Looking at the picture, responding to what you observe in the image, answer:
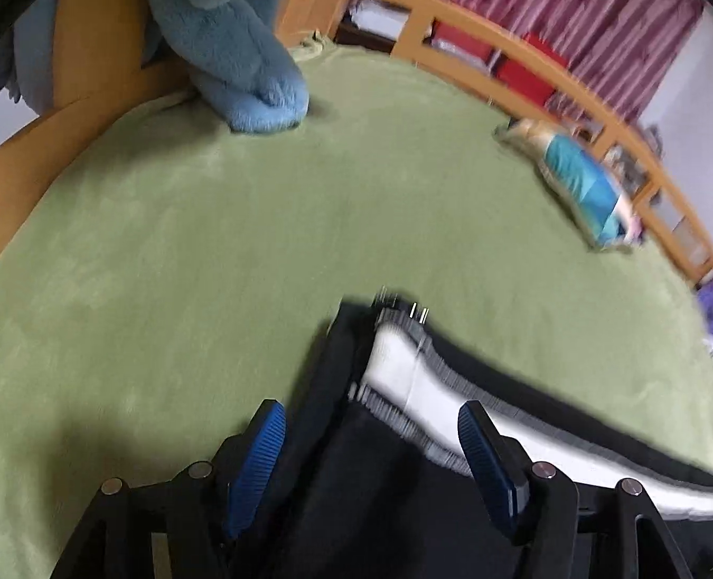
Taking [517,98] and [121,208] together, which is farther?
[517,98]

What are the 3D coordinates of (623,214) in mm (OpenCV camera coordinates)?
(517, -165, 466)

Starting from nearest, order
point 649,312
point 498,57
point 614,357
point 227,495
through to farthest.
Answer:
point 227,495 < point 614,357 < point 649,312 < point 498,57

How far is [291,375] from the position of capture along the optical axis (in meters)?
0.160

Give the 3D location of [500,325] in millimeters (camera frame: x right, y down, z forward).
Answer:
(115, 27, 239)

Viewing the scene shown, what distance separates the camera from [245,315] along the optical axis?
172 millimetres

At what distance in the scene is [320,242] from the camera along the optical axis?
22.8 centimetres

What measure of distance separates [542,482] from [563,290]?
327 mm

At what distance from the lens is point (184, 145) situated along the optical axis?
249mm

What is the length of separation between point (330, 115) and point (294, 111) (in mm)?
84

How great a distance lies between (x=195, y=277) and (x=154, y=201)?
8.3 centimetres

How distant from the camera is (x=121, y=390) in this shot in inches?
4.74

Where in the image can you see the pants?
(377, 431)

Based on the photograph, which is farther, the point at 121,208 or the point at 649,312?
the point at 649,312

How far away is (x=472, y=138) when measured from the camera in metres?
0.551

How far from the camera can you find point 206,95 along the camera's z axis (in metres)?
0.273

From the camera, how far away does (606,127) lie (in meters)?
0.672

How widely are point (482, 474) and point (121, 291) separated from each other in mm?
195
